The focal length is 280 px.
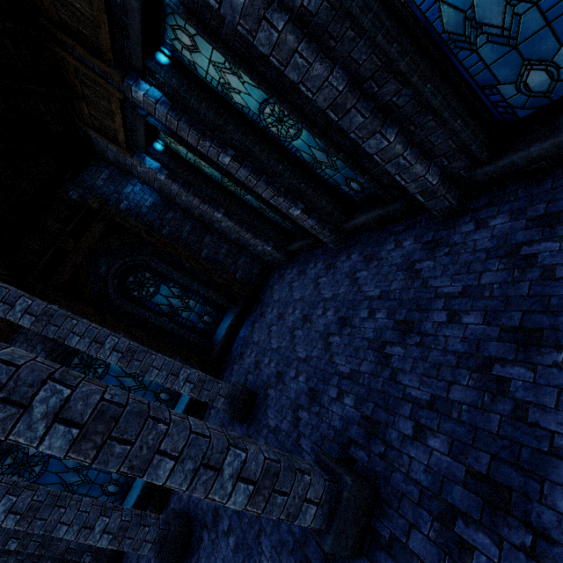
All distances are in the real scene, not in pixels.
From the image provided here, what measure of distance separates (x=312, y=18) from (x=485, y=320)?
406 centimetres

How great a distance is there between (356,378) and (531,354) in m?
2.30

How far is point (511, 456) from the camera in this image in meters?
2.50

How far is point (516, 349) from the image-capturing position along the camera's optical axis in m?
2.89

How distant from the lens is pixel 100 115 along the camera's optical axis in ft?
22.4

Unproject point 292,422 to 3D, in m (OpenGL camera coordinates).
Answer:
(0.21, -2.64, -5.26)

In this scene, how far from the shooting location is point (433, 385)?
341 cm

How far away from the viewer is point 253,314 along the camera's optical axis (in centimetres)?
1038

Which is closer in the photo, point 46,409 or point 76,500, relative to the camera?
point 46,409

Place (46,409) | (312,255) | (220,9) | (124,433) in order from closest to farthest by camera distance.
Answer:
(46,409)
(124,433)
(220,9)
(312,255)

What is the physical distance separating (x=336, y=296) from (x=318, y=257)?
2.20m

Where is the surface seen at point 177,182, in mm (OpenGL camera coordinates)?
(-3127, 2969, -8445)

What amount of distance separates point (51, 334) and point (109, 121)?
204 inches

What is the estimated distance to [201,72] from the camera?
497cm

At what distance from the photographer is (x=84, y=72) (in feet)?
18.5

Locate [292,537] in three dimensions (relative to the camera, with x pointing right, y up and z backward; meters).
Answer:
(0.15, -3.59, -3.94)

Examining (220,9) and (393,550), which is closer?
(393,550)

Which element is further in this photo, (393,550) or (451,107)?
(451,107)

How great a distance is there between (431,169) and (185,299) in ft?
28.6

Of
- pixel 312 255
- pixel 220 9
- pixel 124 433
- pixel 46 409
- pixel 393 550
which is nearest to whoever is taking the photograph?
pixel 46 409

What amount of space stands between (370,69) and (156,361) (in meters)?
6.32

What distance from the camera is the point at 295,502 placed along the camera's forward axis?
289 centimetres

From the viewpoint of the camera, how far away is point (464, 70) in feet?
10.8
